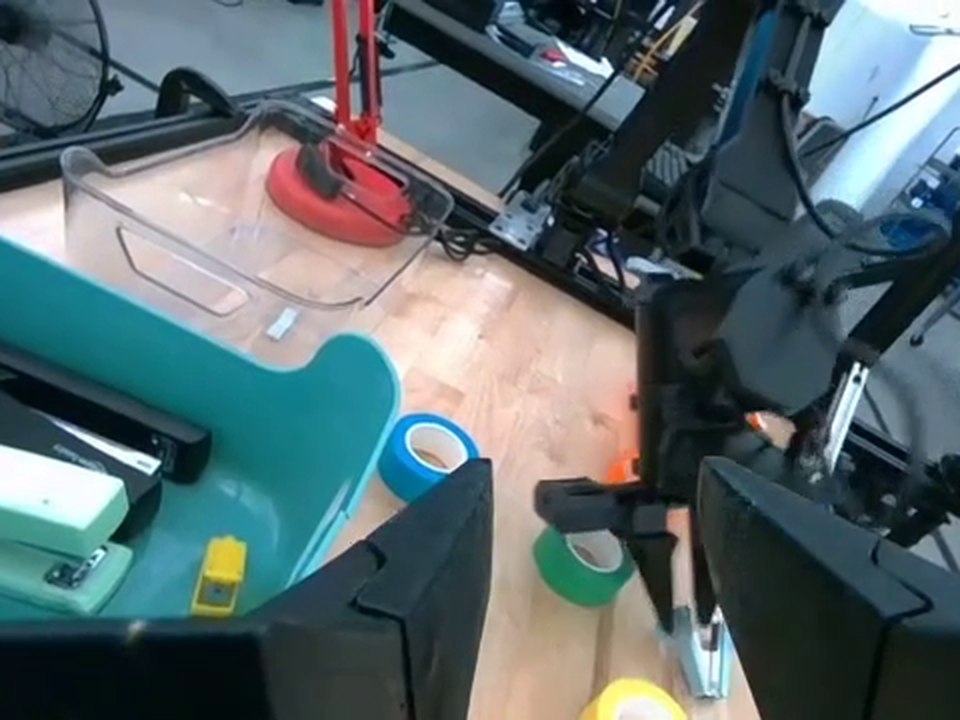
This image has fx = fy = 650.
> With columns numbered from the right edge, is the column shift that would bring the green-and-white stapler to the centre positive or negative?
negative
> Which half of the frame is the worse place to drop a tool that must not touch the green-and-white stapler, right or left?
left
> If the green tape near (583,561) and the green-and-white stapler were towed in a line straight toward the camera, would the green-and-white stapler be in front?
yes
